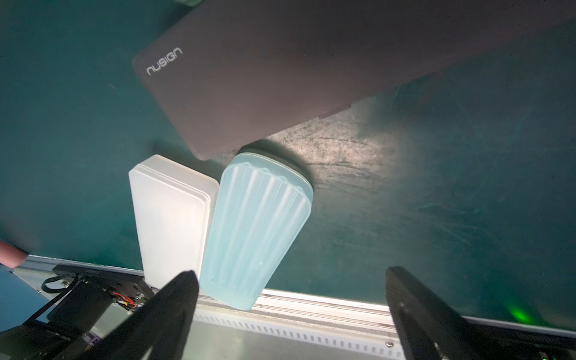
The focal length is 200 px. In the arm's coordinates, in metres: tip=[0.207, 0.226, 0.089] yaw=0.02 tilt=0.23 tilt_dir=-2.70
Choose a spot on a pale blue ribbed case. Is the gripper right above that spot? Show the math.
Pale blue ribbed case: pixel (262, 209)
Spot straight below the gripper: (306, 196)
Error right in the image ~ -0.034 m
Error up in the image ~ -0.016 m
Image right, in the arm's axes = (cos(yaw), sin(yaw)) = (cos(0.02), sin(0.02)) = (1.000, 0.020)
Image up, in the arm's axes = (-sin(yaw), cos(yaw)) = (-0.020, 1.000)
Move = error right * image right + error up * image up = -0.034 * (1.000, 0.020) + (-0.016) * (-0.020, 1.000) = (-0.034, -0.017) m
Goal = tip + move = (0.207, 0.226) + (-0.034, -0.017) = (0.173, 0.209) m
Length of the move = sqrt((-0.034)**2 + (-0.017)**2) = 0.038 m
Lined up (within 0.02 m)? 0.038 >= 0.02, so no
